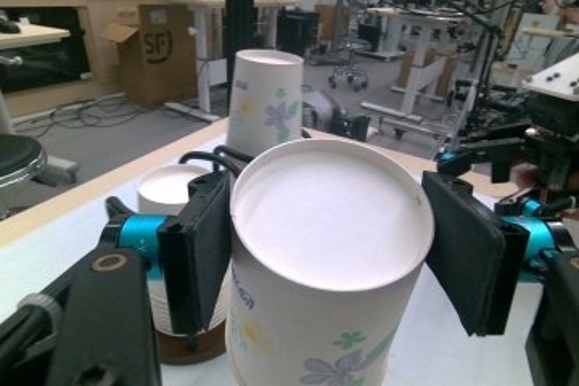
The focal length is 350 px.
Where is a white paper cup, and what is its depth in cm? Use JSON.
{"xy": [264, 123], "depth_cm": 27.1}
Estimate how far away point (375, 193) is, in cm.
9.9
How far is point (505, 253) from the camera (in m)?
0.070
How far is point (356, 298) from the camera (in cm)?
7.7
